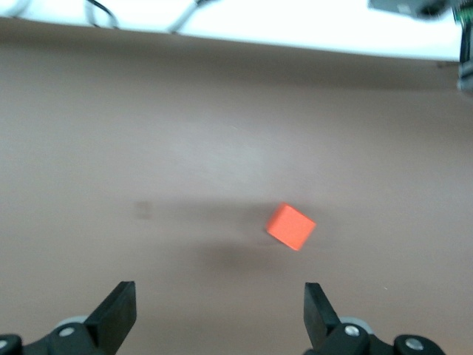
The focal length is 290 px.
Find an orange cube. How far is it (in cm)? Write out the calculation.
Position in the image: (291, 227)
Opposite edges: (280, 240), (299, 212)
Size in pixels = sqrt((299 - 280)**2 + (240 - 212)**2) = 34 px
Real size ~ 4.9 cm
Distance = focal length * real size / size in pixels = 290 * 4.9 / 34 = 41.8 cm
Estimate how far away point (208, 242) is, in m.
0.46
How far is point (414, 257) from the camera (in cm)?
46.5
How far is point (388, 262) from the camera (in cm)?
46.5
